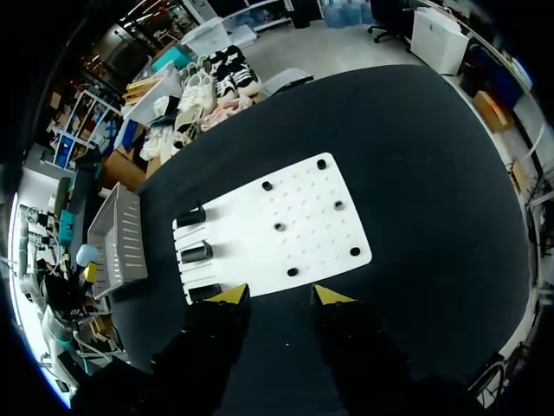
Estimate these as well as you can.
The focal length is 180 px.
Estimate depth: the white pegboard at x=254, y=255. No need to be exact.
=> approx. 0.24 m
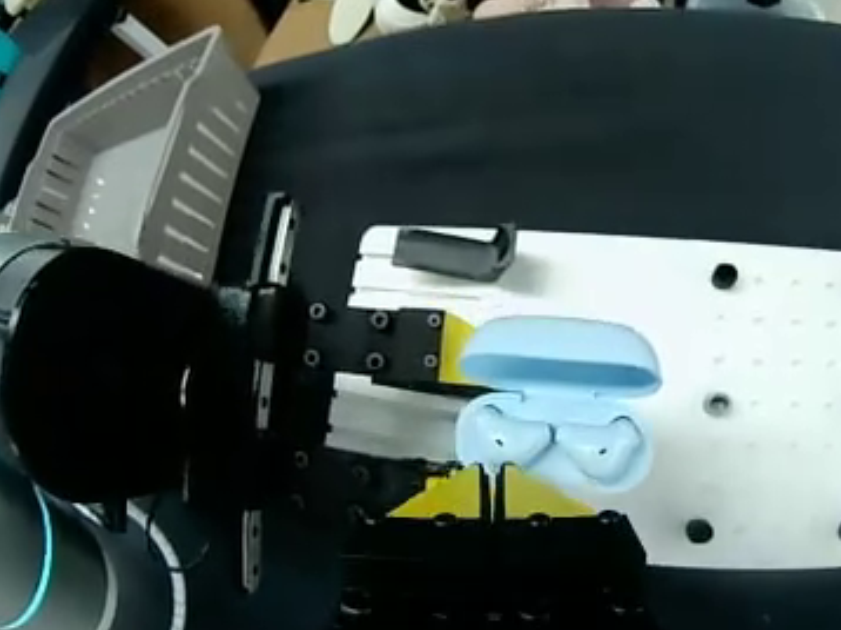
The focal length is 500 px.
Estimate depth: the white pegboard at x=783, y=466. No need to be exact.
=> approx. 0.19 m
